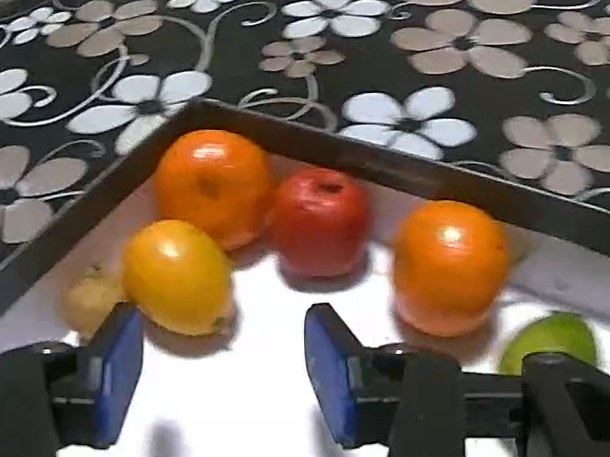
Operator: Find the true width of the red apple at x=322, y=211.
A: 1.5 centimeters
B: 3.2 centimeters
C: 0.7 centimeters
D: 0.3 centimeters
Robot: B
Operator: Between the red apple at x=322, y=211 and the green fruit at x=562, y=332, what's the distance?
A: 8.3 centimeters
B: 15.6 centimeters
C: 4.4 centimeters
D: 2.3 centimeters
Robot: A
